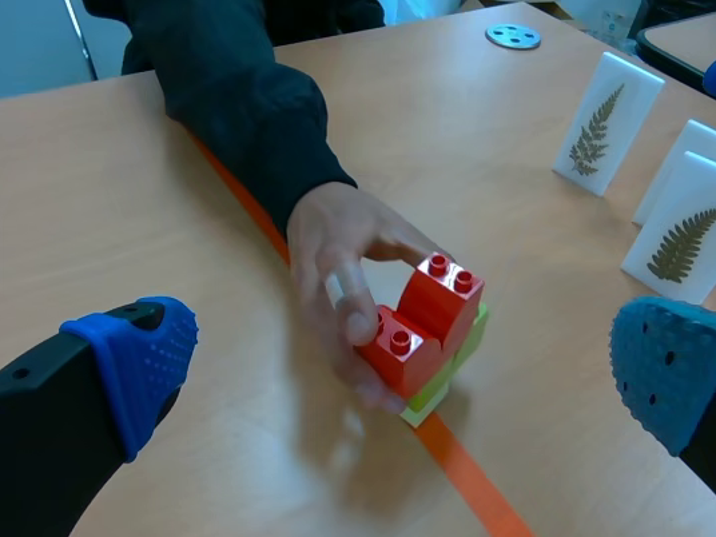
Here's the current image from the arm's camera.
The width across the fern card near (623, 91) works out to 5cm.
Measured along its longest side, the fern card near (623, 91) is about 11cm.
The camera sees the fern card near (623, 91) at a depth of 43cm.
